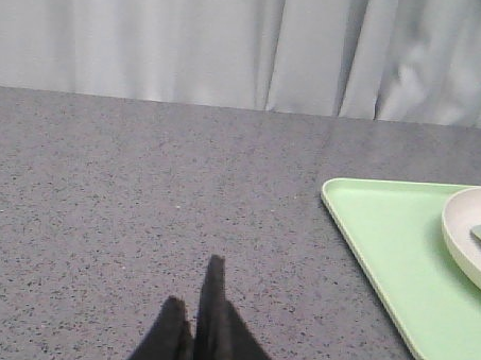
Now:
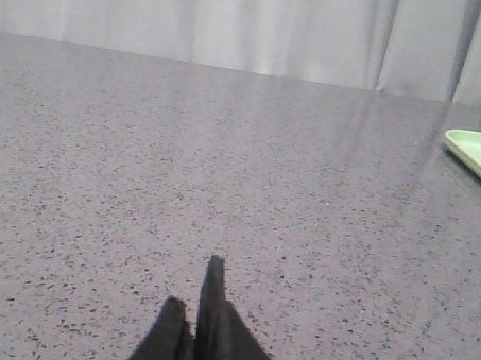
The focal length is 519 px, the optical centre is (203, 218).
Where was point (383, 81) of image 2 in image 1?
[272, 100]
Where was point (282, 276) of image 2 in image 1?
out of view
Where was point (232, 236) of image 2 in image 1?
out of view
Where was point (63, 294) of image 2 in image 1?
out of view
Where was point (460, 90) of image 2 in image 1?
[346, 105]
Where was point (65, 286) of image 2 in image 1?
out of view
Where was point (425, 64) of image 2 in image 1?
[311, 82]
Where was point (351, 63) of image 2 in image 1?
[240, 84]
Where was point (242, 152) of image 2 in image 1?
[116, 249]
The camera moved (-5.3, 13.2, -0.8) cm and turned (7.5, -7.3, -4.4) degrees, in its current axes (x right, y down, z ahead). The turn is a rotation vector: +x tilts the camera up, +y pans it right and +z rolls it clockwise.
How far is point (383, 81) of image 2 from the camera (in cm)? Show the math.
In image 1: (272, 100)
Lens distortion: small
Corrected for the turn = (272, 100) rotated by (-7.5, 7.3, 4.4) degrees = (345, 176)
Parallax in y = 176 - 81 = 95 px
Pixels from centre = 176 - 218 = -42 px
Depth = (focal length * move down - pixels from centre * move ahead) / parallax = (519 * 13.2 - (-42) * (-0.8)) / 95 = (6850.8 - 33.6) / 95 = 6817.2 / 95 = 71.8 cm
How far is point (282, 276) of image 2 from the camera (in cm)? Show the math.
In image 1: out of view, so can't triangulate
Depth: about 27.2 cm
